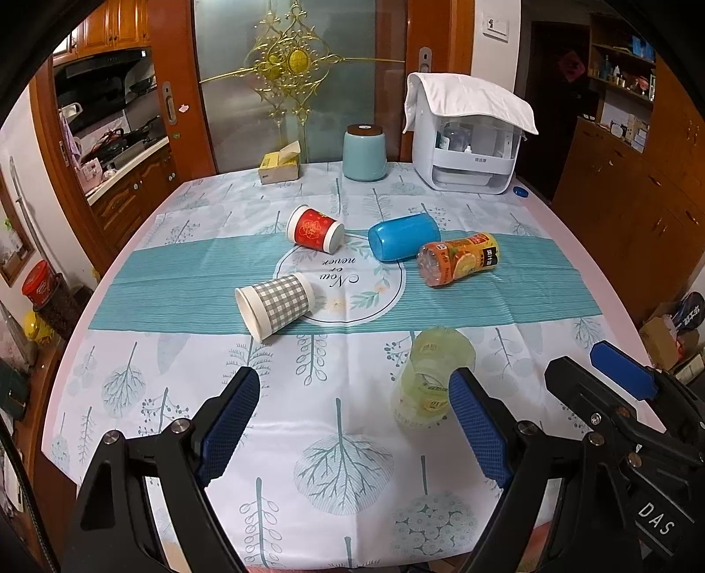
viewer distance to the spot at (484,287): 39.6 centimeters
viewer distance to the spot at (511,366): 30.2 centimeters
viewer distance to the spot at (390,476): 22.5 centimeters
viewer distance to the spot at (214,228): 51.3 centimeters
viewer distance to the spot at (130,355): 30.5 centimeters
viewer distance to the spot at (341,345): 33.1 centimeters
